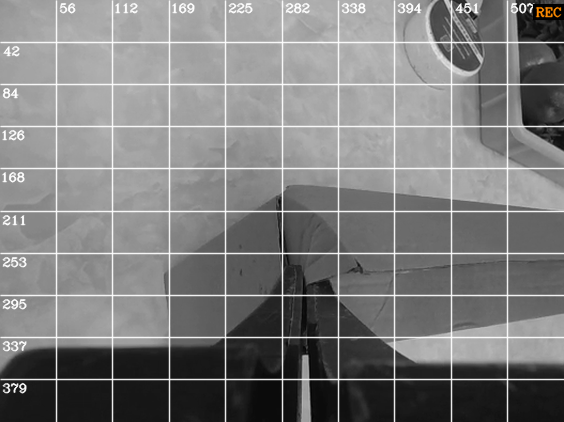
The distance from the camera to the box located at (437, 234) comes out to 0.162 metres.
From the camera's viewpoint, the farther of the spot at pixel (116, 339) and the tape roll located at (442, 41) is the tape roll located at (442, 41).
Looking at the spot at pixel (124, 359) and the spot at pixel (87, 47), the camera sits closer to the spot at pixel (124, 359).
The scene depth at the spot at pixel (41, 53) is 0.308 metres.
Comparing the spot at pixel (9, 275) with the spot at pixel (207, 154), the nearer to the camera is the spot at pixel (9, 275).
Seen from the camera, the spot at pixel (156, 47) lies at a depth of 0.352 metres.
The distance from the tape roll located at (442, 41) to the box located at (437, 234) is 0.405 metres.
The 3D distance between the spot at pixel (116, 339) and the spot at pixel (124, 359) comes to 0.283 metres.
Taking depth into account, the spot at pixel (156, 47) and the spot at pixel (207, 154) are 0.097 metres apart.
